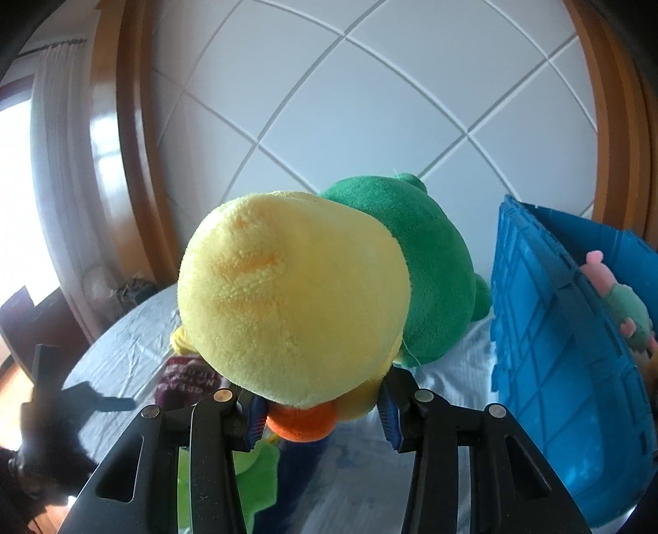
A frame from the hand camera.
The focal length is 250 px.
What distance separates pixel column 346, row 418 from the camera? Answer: 9.1 centimetres
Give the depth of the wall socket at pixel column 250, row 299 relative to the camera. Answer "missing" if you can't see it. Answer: missing
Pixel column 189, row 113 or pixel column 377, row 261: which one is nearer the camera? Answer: pixel column 377, row 261
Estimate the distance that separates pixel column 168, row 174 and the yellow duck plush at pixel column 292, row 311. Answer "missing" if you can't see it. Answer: 106.0 centimetres
